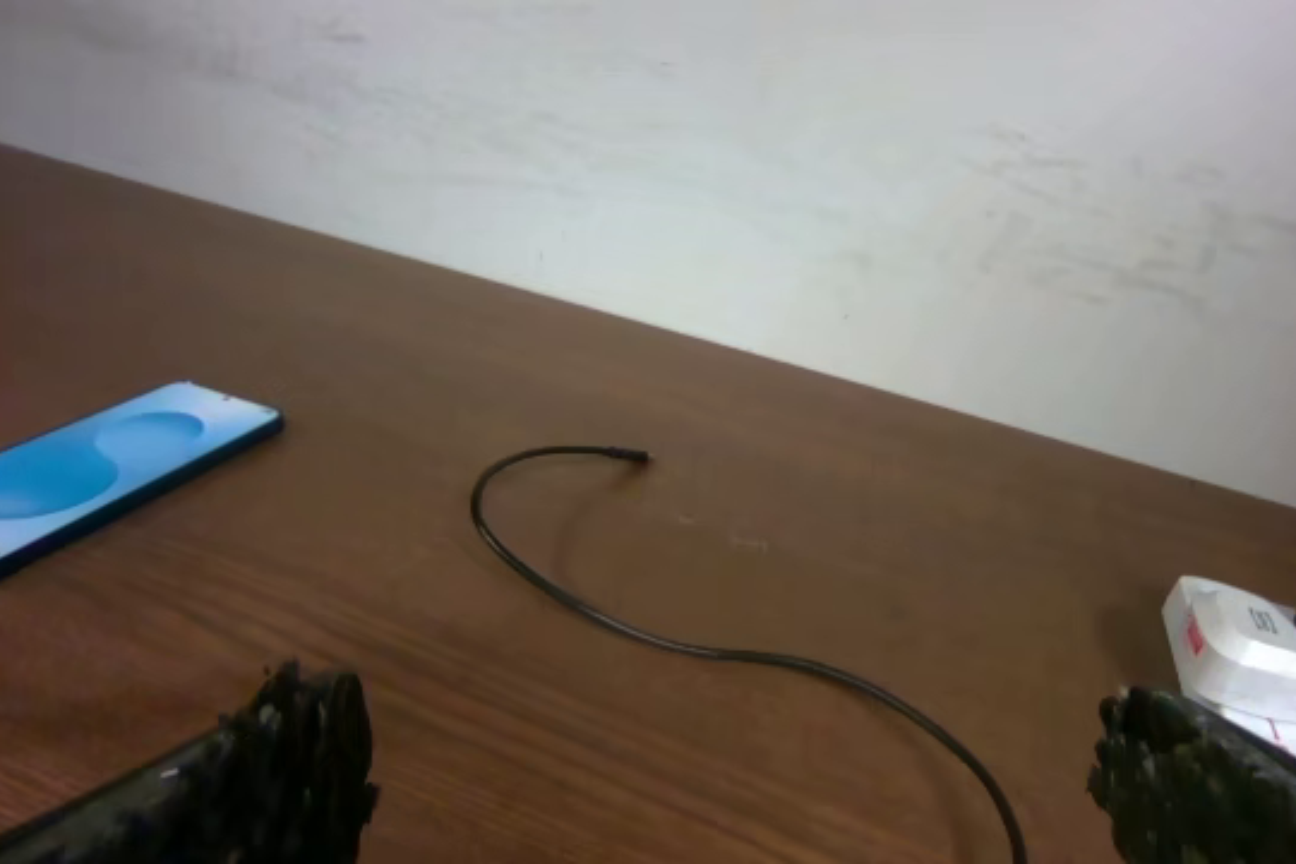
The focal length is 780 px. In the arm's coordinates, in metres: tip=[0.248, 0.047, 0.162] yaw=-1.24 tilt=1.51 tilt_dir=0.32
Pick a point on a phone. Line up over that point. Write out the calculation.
Phone: pixel (75, 476)
Where the gripper would land: below the picture
Gap right in the picture: about -0.291 m
Gap up in the picture: about 0.236 m
Picture right, in the arm's axes = (cos(yaw), sin(yaw)) = (cos(-1.24), sin(-1.24)) = (0.325, -0.946)
Picture up, in the arm's axes = (-sin(yaw), cos(yaw)) = (0.946, 0.325)
Move = gap right * picture right + gap up * picture up = -0.291 * (0.325, -0.946) + 0.236 * (0.946, 0.325) = (0.129, 0.352) m
New position = tip + move = (0.248, 0.047) + (0.129, 0.352) = (0.377, 0.399) m
Length of the move = sqrt(0.129^2 + 0.352^2) = 0.375 m
Already lined up (within 0.02 m)? 0.375 >= 0.02, so no
